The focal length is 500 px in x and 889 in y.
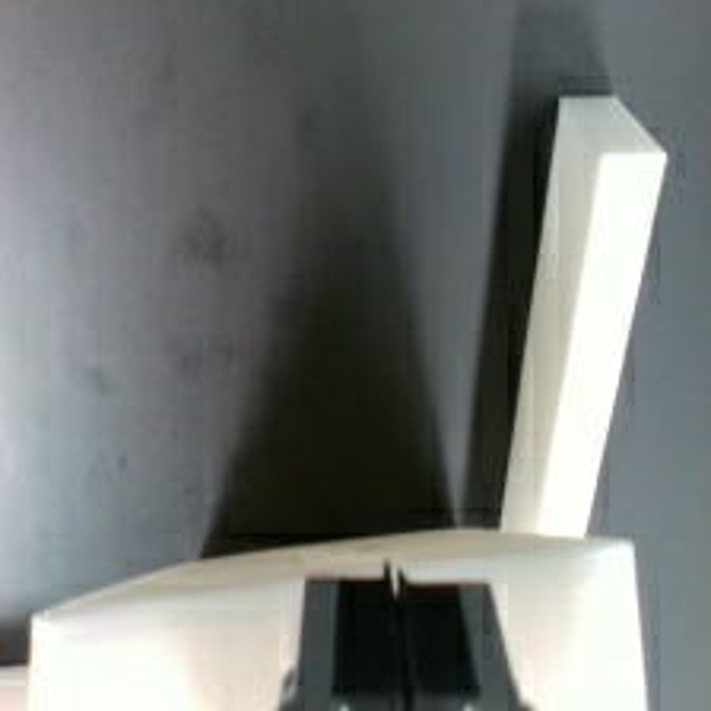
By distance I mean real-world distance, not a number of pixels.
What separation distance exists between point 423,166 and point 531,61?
41mm

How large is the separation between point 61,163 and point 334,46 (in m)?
0.092

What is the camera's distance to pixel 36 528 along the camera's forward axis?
8.32 inches

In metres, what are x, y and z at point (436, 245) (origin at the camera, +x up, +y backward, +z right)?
(0.022, -0.189, 0.029)

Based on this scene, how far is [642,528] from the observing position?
0.827ft

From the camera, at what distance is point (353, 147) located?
173 mm

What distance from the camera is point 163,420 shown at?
0.658ft

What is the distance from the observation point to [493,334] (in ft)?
0.670

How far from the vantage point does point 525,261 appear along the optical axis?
0.195 m

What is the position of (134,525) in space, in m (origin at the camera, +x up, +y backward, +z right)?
(-0.042, -0.216, -0.097)

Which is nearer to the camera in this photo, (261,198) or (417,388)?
(261,198)

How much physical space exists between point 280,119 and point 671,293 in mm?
163

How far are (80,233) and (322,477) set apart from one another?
0.348 feet

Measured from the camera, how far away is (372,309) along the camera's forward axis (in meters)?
0.195

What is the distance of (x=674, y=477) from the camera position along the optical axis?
9.56 inches

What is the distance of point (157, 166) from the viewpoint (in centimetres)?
16.8

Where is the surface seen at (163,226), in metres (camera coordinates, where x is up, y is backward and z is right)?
(0.024, -0.175, -0.069)

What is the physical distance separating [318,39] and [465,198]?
6.2 centimetres

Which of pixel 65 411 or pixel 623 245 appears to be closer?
pixel 623 245

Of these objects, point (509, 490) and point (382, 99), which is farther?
point (509, 490)

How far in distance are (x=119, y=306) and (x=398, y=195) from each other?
0.341 feet
